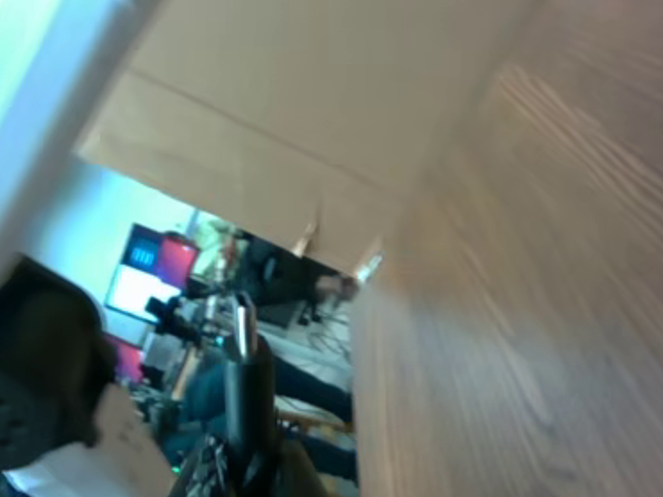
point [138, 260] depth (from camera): 165.8 inches.
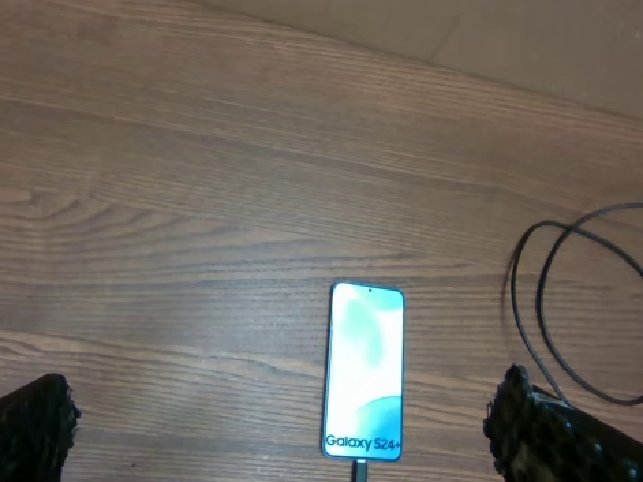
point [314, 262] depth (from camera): 17.5 inches.
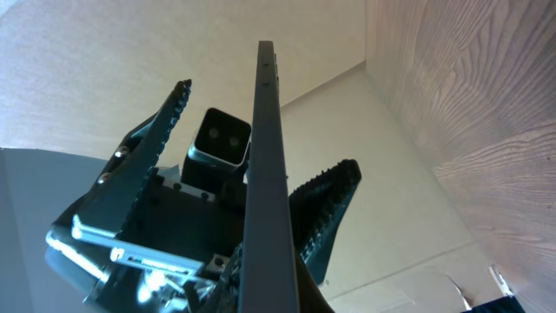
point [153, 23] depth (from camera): 17.2 inches.
